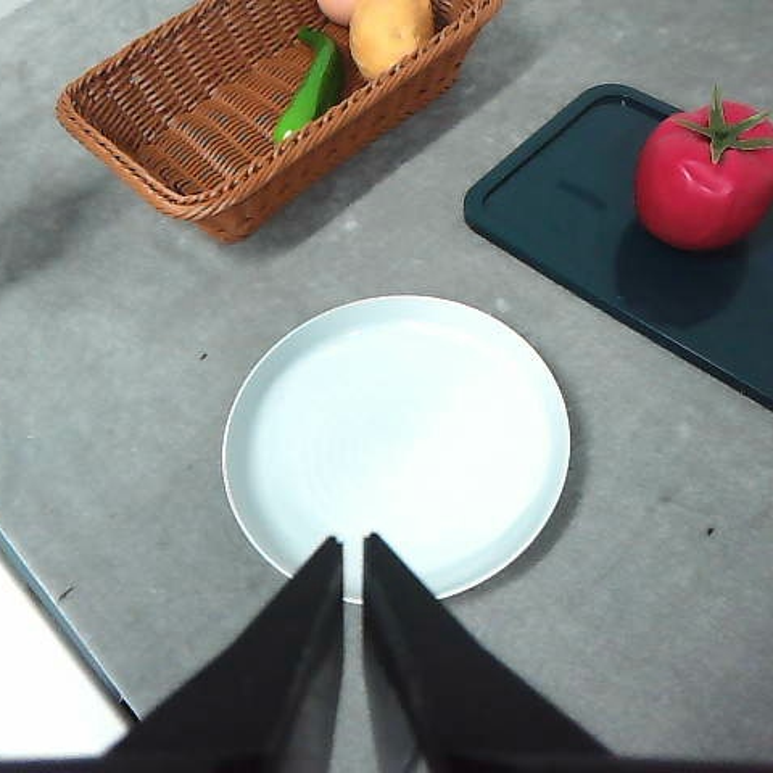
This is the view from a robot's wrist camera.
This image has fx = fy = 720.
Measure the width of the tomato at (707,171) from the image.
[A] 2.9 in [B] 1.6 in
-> A
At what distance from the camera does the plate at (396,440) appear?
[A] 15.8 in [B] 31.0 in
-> A
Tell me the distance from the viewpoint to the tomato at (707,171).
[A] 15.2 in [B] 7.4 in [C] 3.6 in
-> A
